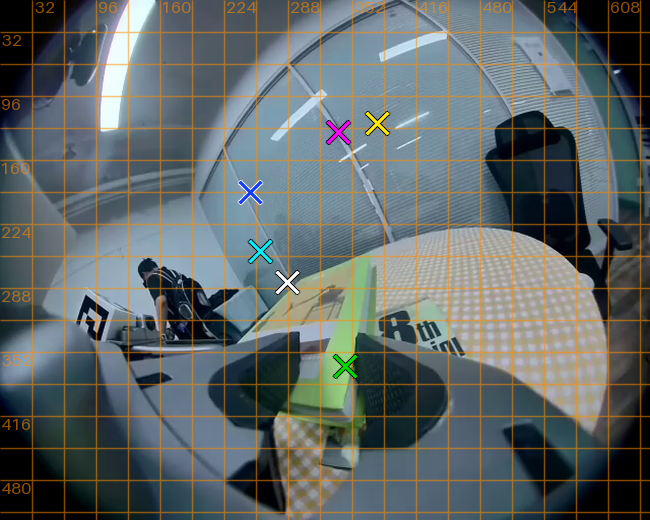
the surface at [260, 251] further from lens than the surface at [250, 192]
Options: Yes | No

Yes

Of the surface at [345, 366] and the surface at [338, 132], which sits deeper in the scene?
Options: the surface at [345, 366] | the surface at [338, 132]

the surface at [338, 132]

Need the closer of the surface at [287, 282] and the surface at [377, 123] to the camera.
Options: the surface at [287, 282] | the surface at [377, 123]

the surface at [377, 123]

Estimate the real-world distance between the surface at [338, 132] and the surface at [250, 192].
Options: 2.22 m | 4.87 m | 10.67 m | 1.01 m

1.01 m

